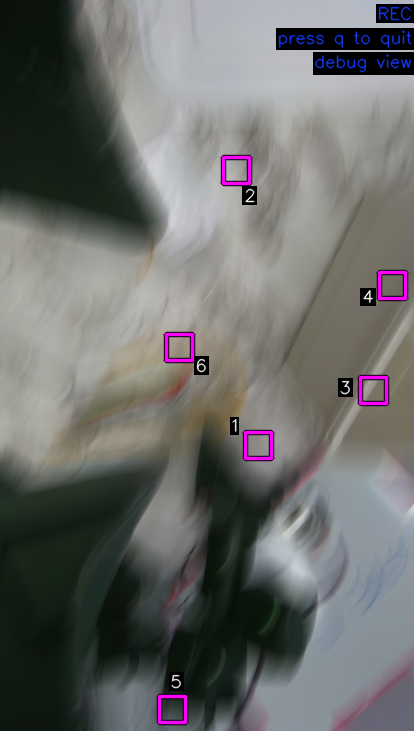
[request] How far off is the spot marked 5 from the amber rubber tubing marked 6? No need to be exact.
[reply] 36 centimeters
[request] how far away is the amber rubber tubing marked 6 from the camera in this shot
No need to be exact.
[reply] 42 centimeters
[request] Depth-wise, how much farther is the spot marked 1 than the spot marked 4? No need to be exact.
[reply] 22 centimeters
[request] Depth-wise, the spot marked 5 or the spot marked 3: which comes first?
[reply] the spot marked 5
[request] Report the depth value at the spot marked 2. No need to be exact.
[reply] 35 centimeters
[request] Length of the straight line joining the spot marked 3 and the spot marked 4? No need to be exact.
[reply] 24 centimeters
